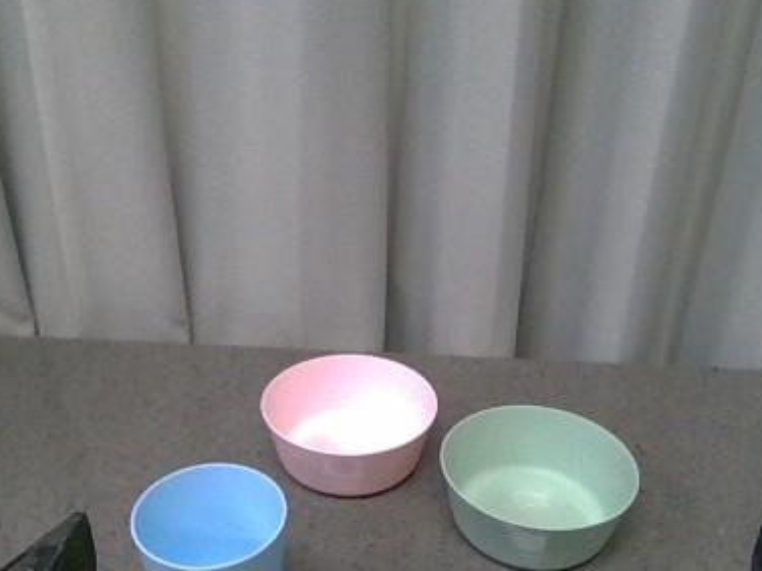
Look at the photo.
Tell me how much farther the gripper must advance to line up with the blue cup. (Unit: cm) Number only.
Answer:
25
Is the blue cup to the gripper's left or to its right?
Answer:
left
